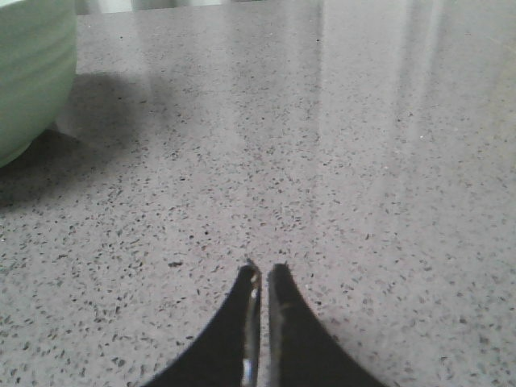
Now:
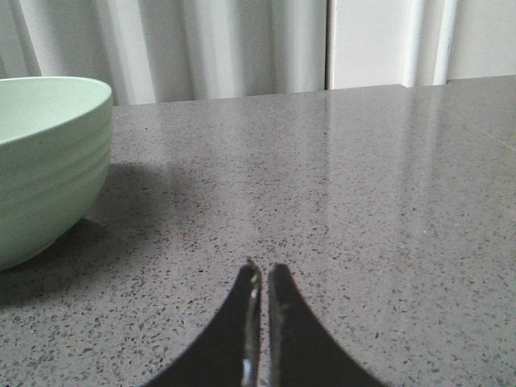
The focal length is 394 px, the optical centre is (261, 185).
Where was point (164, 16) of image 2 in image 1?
out of view
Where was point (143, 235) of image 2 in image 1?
[120, 145]
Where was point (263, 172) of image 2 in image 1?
[249, 81]
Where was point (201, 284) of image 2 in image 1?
[183, 192]
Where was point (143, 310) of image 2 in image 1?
[121, 218]
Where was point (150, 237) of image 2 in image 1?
[127, 146]
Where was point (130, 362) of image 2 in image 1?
[108, 267]
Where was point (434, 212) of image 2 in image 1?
[432, 117]
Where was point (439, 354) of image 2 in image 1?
[432, 253]
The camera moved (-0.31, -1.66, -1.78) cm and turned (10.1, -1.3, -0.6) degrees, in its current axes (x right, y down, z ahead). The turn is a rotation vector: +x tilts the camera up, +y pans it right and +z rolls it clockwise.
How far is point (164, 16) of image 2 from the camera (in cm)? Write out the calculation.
Same point in image 1: out of view, so can't triangulate
Depth by eye ~ 58.5 cm
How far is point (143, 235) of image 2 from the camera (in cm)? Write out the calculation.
Same point in image 1: (120, 145)
Lens distortion: small
With the camera's turn undone = (120, 145) rotated by (-10.1, 1.3, 0.6) degrees = (130, 213)
Disparity in y = 213 - 235 = -22 px
Pixels from centre = 213 - 185 = 28 px
Depth = (focal length * move down - pixels from centre * move ahead) / disparity = (394 * (-1.66) - 28 * (-1.78)) / (-22) = (-654.04 - (-49.84)) / (-22) = -604.2 / (-22) = 27.5 cm
